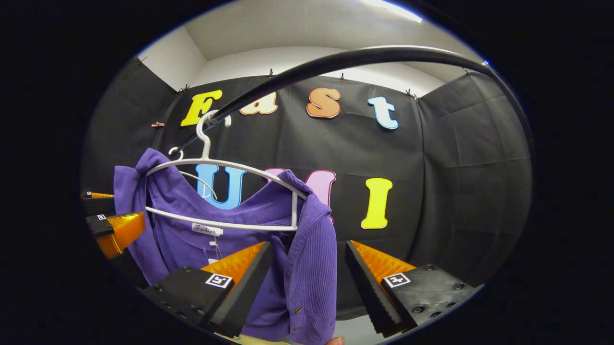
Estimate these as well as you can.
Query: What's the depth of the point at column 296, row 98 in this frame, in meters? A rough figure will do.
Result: Roughly 0.78m
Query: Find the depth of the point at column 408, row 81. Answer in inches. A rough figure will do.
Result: Roughly 42in
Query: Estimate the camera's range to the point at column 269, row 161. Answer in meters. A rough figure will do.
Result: Roughly 0.71m
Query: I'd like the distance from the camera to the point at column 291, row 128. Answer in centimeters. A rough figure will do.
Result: Roughly 74cm
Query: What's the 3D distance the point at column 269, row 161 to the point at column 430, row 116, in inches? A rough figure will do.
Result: Roughly 44in
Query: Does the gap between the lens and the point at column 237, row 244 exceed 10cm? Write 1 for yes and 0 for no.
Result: 1
